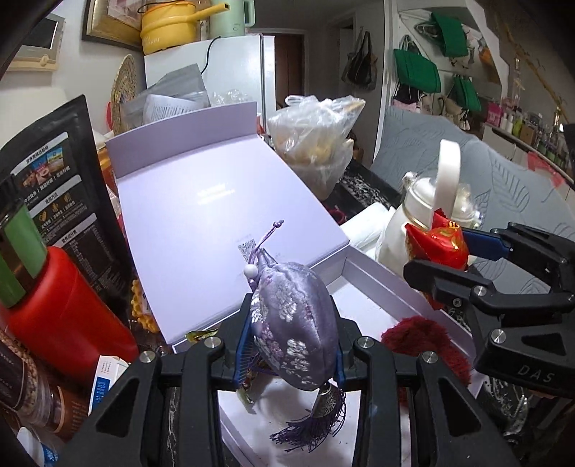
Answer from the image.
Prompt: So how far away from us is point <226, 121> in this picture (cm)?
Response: I'd estimate 27.2 cm.

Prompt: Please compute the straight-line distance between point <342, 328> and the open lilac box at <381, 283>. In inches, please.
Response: Approximately 6.6 in.

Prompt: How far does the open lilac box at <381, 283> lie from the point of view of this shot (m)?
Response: The camera is 0.234 m from the open lilac box at <381, 283>.

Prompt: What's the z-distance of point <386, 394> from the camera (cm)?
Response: The camera is 5.0 cm from point <386, 394>.

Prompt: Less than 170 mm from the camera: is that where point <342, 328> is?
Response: Yep

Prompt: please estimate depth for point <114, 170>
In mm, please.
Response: Roughly 207 mm.

